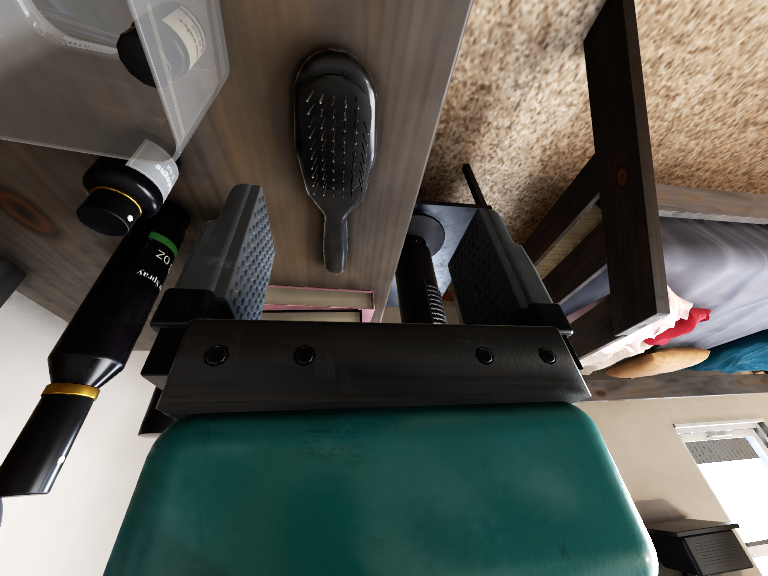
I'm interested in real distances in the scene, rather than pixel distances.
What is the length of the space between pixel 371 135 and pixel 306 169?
62 mm

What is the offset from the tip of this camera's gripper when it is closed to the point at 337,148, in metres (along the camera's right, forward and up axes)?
(-0.031, 0.096, 0.086)

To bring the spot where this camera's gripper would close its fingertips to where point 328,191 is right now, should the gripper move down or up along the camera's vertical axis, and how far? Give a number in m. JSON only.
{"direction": "up", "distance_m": 0.064}

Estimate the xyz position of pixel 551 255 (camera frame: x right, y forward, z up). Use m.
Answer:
(0.624, 1.043, 0.121)

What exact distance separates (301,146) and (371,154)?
0.057m

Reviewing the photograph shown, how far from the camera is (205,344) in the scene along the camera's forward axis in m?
0.060

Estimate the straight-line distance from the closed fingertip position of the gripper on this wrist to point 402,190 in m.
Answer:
0.177

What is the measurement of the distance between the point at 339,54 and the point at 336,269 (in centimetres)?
21.8

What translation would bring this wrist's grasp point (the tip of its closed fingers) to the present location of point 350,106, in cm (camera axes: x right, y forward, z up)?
(-1.8, 7.1, 10.4)

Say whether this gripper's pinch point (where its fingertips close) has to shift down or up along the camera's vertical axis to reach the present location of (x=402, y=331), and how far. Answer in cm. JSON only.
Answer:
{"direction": "down", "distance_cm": 3.7}

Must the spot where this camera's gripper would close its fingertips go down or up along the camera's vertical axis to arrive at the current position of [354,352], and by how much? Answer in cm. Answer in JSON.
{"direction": "down", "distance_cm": 4.1}

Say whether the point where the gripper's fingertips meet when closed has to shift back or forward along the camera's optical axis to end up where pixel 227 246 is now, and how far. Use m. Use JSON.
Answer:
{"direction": "back", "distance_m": 0.044}

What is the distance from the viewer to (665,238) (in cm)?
79.0

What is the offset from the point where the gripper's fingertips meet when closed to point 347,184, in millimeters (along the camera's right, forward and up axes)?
(-27, 123, 67)

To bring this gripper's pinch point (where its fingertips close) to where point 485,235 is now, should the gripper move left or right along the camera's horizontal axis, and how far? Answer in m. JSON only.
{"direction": "right", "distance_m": 0.047}

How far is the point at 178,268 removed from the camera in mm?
359

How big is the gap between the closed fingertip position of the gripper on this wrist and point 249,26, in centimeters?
16.9

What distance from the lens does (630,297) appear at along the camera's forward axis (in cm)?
68.1

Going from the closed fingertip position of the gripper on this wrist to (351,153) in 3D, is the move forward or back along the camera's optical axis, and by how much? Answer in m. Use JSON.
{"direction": "forward", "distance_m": 0.100}

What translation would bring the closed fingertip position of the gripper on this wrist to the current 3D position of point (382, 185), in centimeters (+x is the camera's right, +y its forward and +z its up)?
(0.5, 15.2, 7.7)
